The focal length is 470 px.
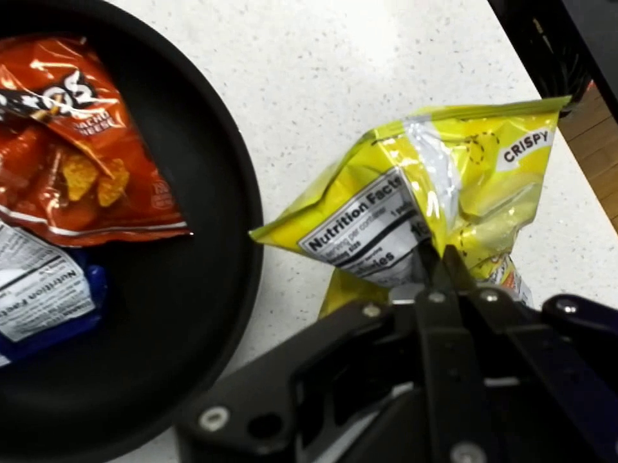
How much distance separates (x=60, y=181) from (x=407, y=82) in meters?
0.23

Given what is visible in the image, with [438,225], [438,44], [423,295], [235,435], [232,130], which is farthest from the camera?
[438,44]

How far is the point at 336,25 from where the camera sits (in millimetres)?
323

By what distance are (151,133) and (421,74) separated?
19.1 centimetres

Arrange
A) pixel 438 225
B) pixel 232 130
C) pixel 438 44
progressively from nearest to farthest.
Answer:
pixel 438 225 → pixel 232 130 → pixel 438 44

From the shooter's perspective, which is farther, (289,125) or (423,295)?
(289,125)

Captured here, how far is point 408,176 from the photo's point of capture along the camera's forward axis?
0.15 metres

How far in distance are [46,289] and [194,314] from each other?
9.0 centimetres

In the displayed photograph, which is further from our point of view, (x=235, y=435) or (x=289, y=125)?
(x=289, y=125)

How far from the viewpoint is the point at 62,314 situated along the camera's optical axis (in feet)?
0.98

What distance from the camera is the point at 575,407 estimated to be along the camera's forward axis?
7.5cm

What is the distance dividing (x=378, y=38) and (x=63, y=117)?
0.21m

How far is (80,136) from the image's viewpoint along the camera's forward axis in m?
0.28

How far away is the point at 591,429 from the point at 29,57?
33.3cm

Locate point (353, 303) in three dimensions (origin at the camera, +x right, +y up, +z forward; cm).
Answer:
(1.2, -1.9, 12.4)

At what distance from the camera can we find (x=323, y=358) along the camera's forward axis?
103 millimetres

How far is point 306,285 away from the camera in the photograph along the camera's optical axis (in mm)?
335

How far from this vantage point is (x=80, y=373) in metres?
0.34

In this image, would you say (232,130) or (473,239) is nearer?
(473,239)

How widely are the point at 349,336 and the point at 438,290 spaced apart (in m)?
0.03

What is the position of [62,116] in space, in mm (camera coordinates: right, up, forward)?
(-147, 70, 296)

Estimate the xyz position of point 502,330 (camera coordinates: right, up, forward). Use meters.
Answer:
(0.044, -0.023, 0.103)

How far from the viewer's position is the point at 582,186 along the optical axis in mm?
323
